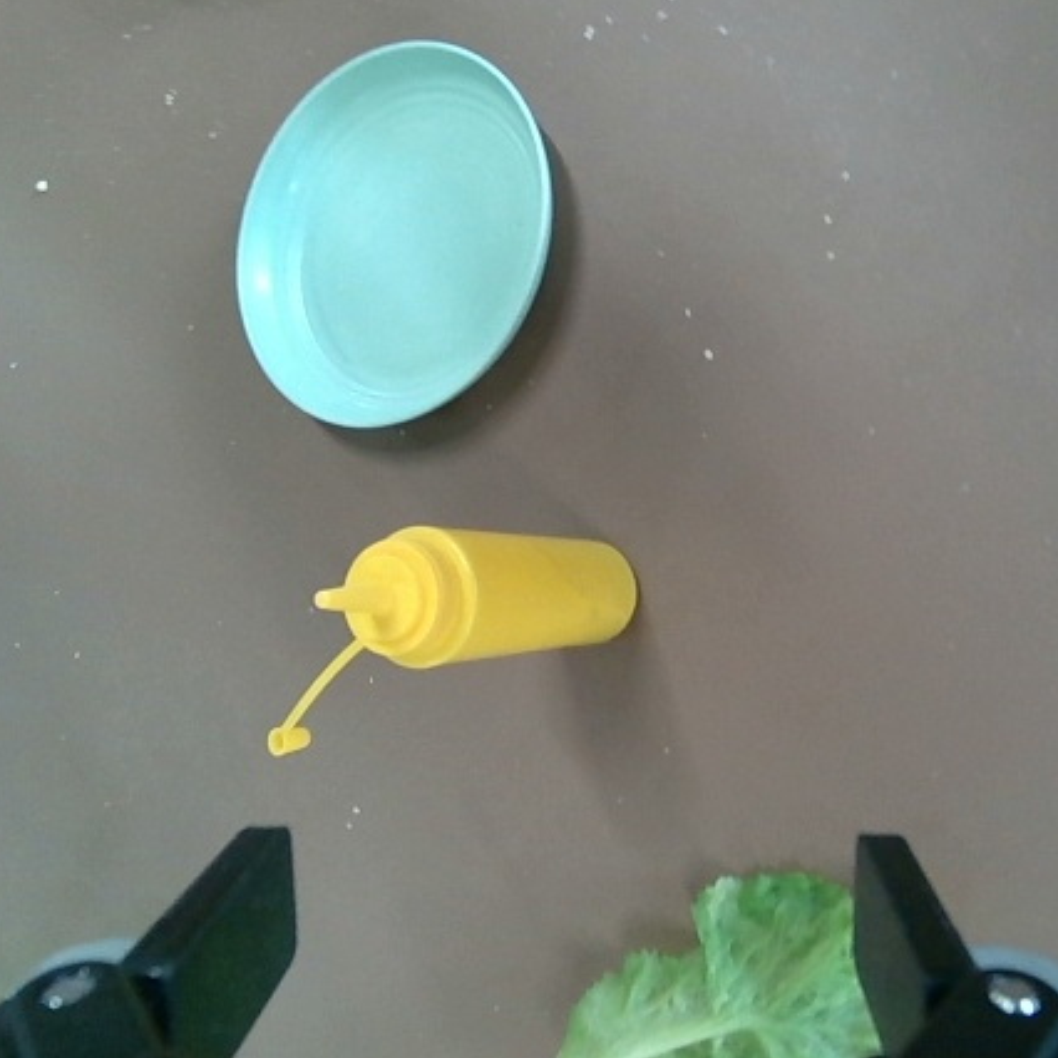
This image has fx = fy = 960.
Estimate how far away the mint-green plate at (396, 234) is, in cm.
49.8
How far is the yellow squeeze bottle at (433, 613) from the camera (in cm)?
32.0
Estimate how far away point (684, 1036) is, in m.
0.384
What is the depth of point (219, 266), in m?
0.569
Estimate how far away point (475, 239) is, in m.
0.484
